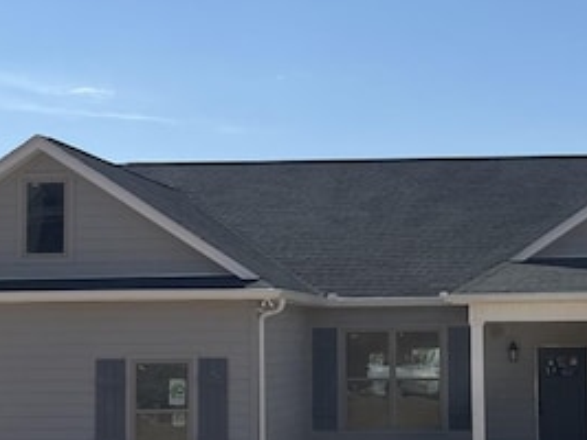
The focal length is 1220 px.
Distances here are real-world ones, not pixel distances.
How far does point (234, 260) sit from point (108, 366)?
217 centimetres

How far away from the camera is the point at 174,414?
16.5 metres

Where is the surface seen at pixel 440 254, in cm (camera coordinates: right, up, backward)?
(253, -59, -2090)

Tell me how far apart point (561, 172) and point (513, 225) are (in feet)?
7.69

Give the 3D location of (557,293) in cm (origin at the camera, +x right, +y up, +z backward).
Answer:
(382, -107, -1745)

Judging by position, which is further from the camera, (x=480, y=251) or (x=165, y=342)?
(x=480, y=251)

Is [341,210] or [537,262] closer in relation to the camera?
[537,262]

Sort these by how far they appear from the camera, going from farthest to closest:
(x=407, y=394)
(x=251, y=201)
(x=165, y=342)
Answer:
(x=251, y=201) > (x=407, y=394) > (x=165, y=342)

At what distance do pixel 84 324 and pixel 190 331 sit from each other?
56.2 inches

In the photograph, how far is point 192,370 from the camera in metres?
16.4

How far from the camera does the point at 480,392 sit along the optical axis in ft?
57.9

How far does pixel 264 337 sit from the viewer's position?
1662 centimetres

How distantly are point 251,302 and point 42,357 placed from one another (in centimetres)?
295

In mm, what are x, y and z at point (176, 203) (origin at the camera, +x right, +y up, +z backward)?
(-1821, 258, -19583)

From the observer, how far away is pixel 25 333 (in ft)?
55.3

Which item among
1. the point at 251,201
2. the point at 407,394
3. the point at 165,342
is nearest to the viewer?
the point at 165,342

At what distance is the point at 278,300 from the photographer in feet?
53.4

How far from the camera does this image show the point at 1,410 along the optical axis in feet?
55.3

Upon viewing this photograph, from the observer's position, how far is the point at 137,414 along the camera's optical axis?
54.3ft

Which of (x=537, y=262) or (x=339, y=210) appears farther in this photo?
(x=339, y=210)

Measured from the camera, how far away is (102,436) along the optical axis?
54.3 ft

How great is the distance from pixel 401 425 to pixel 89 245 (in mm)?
5932

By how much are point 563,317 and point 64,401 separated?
23.4 feet
